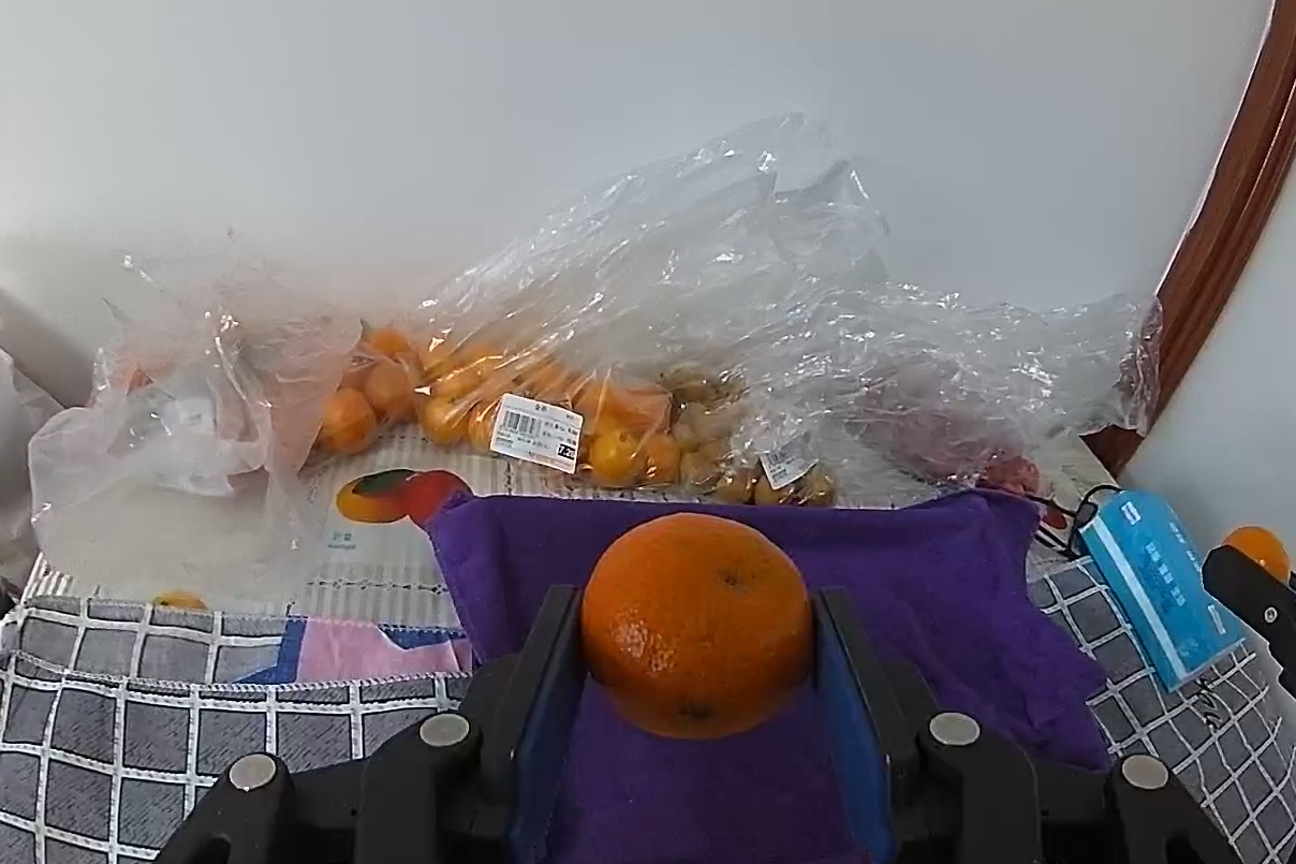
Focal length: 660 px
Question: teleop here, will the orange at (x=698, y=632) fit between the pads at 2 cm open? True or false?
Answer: False.

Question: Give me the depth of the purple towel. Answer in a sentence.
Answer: From the viewpoint of this photo, the purple towel is 25.1 cm away.

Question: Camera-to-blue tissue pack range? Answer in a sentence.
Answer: The distance from the camera to the blue tissue pack is 41.4 cm.

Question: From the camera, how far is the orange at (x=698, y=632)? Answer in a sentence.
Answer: The camera is separated from the orange at (x=698, y=632) by 10.0 cm.

